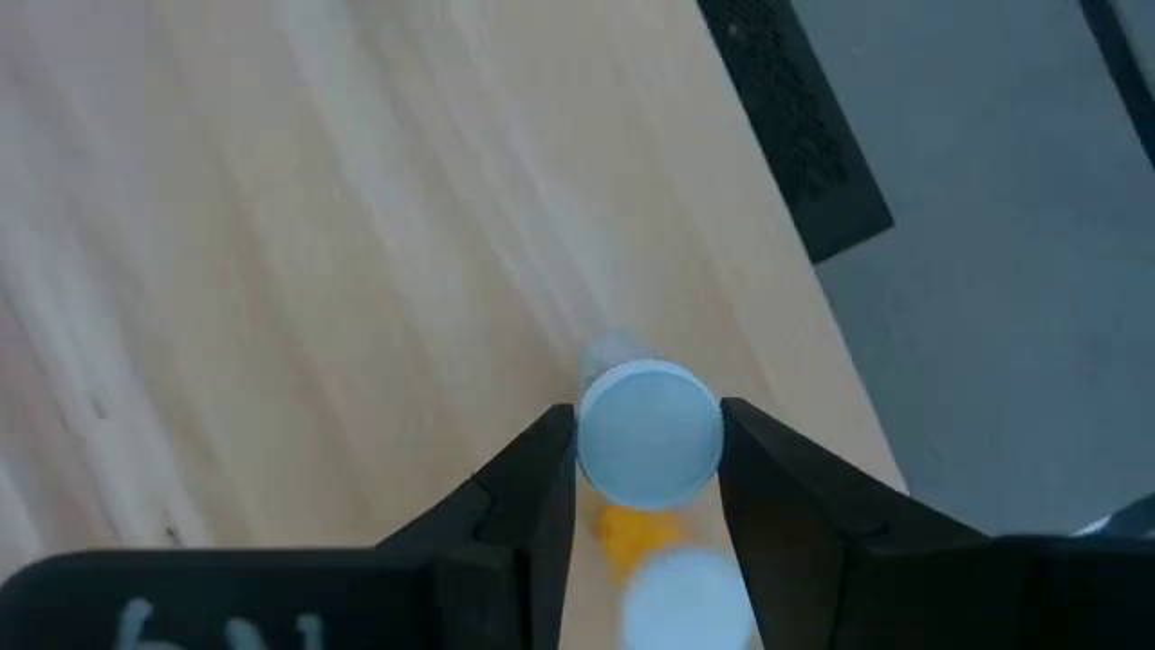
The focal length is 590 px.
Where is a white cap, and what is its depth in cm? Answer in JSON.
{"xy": [646, 408], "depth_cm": 10.0}
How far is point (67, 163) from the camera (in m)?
0.163
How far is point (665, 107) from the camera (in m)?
0.181
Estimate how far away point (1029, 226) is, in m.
1.151
